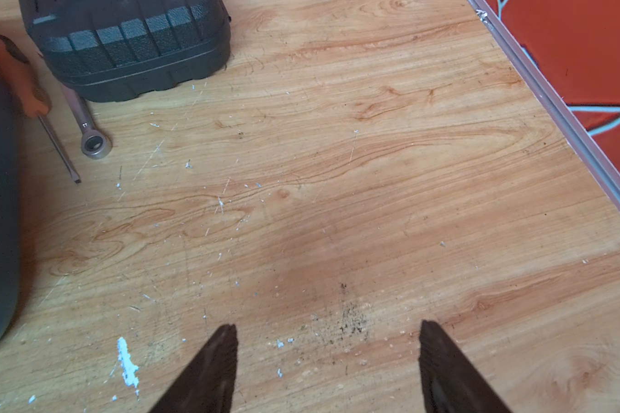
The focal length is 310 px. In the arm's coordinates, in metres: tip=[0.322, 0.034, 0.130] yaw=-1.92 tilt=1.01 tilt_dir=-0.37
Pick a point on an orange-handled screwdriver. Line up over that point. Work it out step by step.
Orange-handled screwdriver: pixel (11, 64)
Spot straight below the gripper: (325, 352)
Offset right in the picture ≈ -0.266 m
Offset up in the picture ≈ 0.193 m
Picture right, in the arm's axes = (cos(yaw), sin(yaw)) = (cos(-1.92), sin(-1.92)) = (-0.342, -0.940)
Picture up, in the arm's axes = (-sin(yaw), cos(yaw)) = (0.940, -0.342)
Move = offset right · picture right + offset up · picture up = -0.266 · (-0.342, -0.940) + 0.193 · (0.940, -0.342) = (0.272, 0.184) m
New position = tip + move = (0.322, 0.034) + (0.272, 0.184) = (0.594, 0.218) m
Length of the move = √(0.272² + 0.184²) = 0.328 m
Lined up to begin with (within 0.02 m)? 0.328 ≥ 0.02, so no
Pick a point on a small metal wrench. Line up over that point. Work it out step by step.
Small metal wrench: pixel (96, 145)
Spot straight below the gripper: (325, 352)
Offset right in the picture ≈ -0.187 m
Offset up in the picture ≈ 0.134 m
Picture right, in the arm's axes = (cos(yaw), sin(yaw)) = (cos(-1.92), sin(-1.92)) = (-0.342, -0.940)
Picture up, in the arm's axes = (-sin(yaw), cos(yaw)) = (0.940, -0.342)
Move = offset right · picture right + offset up · picture up = -0.187 · (-0.342, -0.940) + 0.134 · (0.940, -0.342) = (0.190, 0.130) m
New position = tip + move = (0.322, 0.034) + (0.190, 0.130) = (0.512, 0.164) m
Length of the move = √(0.190² + 0.130²) = 0.230 m
Lined up to begin with (within 0.02 m)? 0.230 ≥ 0.02, so no
